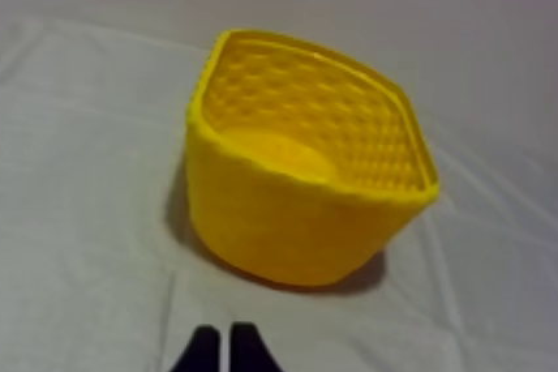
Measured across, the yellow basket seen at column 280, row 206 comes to 16 centimeters.
